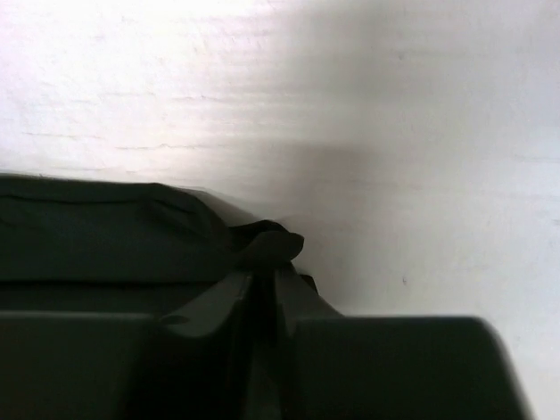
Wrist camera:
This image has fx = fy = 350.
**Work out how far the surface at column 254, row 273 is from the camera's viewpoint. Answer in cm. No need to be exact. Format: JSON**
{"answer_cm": 12}

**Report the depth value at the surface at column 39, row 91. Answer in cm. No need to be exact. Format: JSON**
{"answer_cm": 12}

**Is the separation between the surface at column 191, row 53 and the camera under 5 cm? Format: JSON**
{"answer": false}

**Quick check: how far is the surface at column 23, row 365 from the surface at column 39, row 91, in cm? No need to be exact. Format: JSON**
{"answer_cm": 12}

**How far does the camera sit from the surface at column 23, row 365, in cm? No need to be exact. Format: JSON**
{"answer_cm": 3}

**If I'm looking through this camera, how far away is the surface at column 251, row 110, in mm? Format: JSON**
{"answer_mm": 116}

